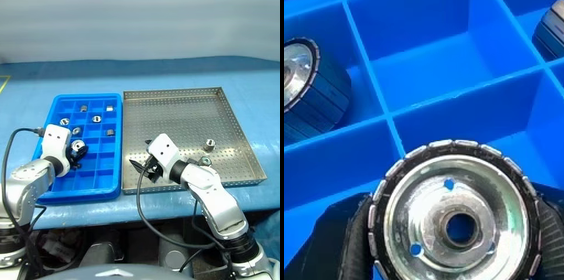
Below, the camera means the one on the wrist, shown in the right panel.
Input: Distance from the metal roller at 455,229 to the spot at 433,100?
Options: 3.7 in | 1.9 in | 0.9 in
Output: 1.9 in
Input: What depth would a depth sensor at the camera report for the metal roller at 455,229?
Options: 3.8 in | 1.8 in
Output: 3.8 in
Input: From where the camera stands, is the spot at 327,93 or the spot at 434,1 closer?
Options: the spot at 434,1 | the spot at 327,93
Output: the spot at 327,93
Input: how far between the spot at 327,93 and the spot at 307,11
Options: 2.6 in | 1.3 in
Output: 1.3 in
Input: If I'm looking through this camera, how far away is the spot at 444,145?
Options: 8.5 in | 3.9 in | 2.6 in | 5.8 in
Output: 3.9 in
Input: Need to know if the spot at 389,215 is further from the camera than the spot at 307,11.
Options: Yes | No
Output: No
